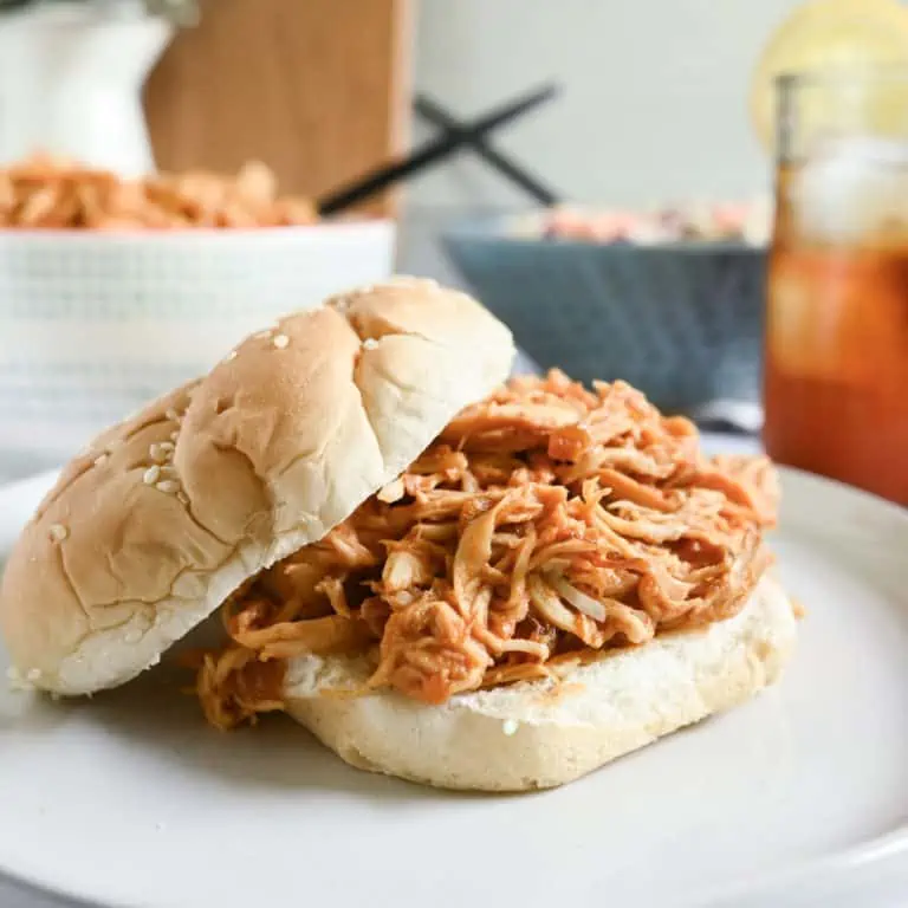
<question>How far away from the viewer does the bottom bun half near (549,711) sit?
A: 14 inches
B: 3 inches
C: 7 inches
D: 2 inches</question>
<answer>A: 14 inches</answer>
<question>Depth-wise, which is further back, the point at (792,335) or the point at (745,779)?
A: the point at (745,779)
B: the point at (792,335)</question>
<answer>B: the point at (792,335)</answer>
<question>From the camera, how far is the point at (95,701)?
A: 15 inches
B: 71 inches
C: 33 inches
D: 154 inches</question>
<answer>A: 15 inches</answer>
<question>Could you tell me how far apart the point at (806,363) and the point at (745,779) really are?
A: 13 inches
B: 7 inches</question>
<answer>B: 7 inches</answer>
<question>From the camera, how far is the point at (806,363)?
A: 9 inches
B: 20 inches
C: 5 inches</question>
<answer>B: 20 inches</answer>
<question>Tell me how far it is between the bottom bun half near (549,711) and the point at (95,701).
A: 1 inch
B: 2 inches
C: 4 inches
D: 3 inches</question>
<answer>C: 4 inches</answer>
